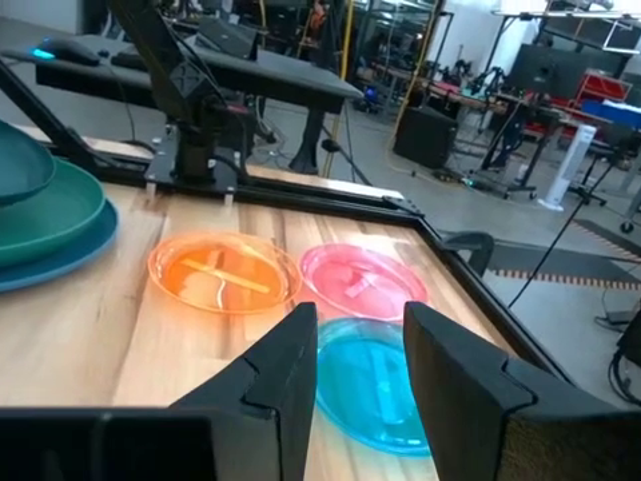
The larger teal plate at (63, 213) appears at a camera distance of 45.2 centimeters.
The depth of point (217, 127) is 60.4 centimeters.
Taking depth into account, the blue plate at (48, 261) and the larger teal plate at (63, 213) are 8.6 centimeters apart.
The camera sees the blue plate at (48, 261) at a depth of 38.4 centimeters.
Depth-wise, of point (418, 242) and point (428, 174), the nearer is point (418, 242).
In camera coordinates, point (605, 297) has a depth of 275.1 centimeters.
